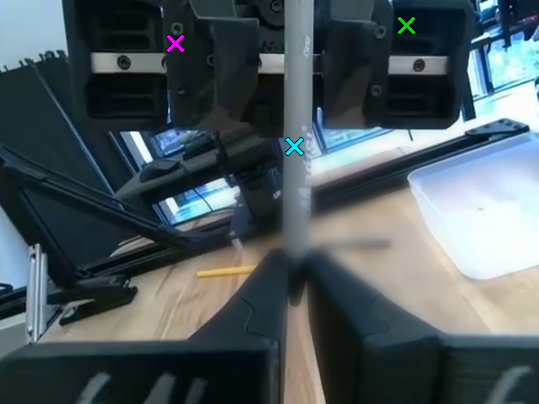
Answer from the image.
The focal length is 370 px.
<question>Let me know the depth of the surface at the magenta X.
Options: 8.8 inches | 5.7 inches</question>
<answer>5.7 inches</answer>
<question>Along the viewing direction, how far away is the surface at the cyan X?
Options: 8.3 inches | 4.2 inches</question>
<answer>4.2 inches</answer>
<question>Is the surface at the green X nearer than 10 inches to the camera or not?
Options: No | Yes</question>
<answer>Yes</answer>
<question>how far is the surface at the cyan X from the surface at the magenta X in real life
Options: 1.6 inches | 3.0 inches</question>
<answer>3.0 inches</answer>
